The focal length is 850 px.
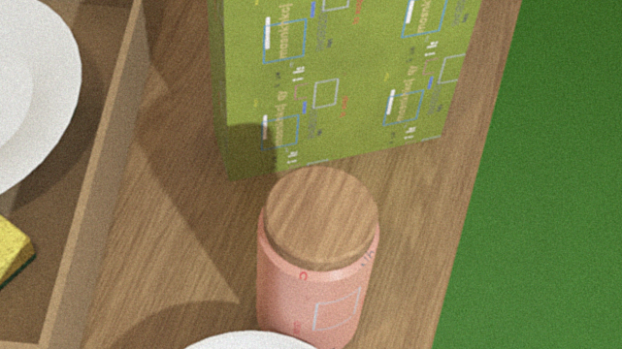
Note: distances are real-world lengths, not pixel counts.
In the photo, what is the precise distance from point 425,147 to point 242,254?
0.184 m

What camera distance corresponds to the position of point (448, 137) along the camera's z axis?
0.722 m

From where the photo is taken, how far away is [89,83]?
729 mm

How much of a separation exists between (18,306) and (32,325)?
19 mm

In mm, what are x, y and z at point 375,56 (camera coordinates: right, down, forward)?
(46, -85, 607)

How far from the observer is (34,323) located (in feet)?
1.965

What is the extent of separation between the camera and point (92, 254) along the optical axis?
0.606 m

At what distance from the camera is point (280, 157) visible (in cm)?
67.5

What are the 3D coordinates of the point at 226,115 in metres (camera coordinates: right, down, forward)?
(-0.062, -0.043, 0.614)

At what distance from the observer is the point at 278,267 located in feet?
1.655

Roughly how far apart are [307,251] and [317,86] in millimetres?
167

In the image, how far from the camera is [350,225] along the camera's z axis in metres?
0.501

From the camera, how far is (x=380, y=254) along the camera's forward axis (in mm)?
653

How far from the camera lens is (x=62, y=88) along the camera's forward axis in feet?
2.098

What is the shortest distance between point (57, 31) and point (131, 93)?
0.076 meters

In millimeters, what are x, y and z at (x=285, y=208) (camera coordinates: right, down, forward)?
(-15, 21, 505)
